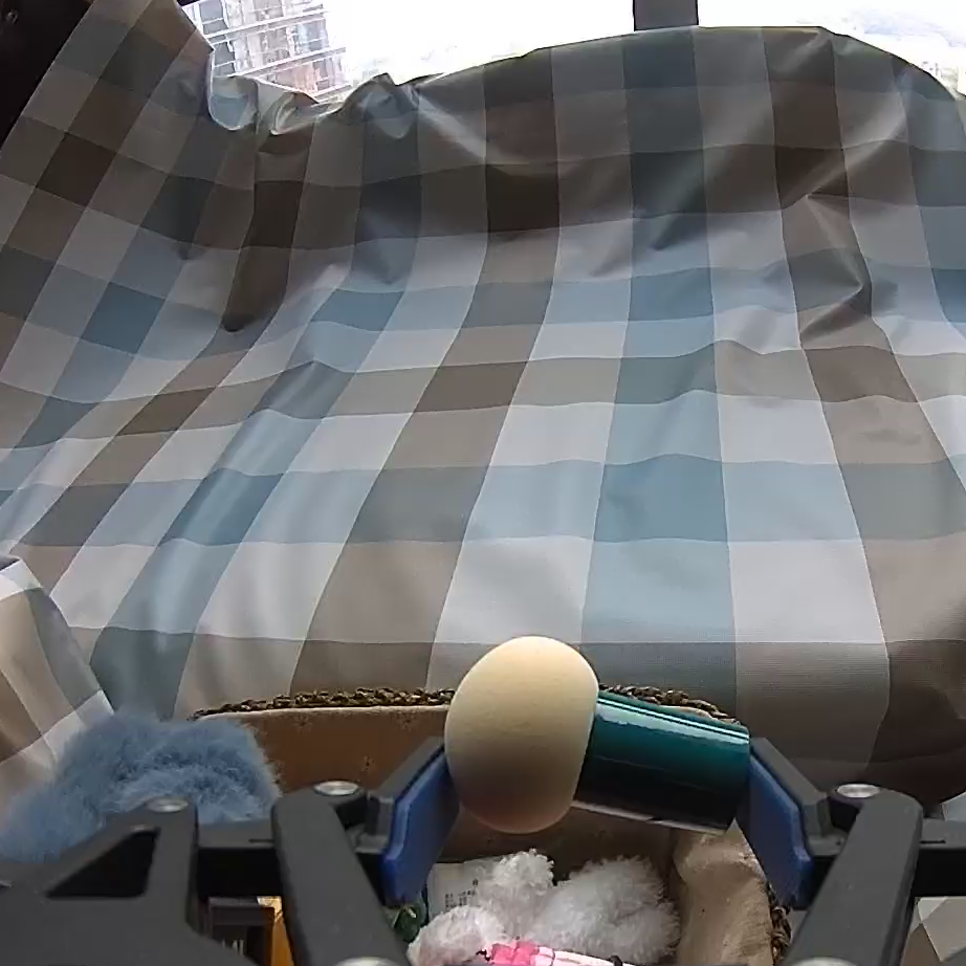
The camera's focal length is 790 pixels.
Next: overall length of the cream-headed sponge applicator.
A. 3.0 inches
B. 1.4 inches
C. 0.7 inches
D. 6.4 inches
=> B. 1.4 inches
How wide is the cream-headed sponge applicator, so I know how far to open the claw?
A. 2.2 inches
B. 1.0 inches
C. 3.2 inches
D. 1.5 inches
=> B. 1.0 inches
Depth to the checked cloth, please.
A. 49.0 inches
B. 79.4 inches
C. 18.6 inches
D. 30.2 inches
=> C. 18.6 inches
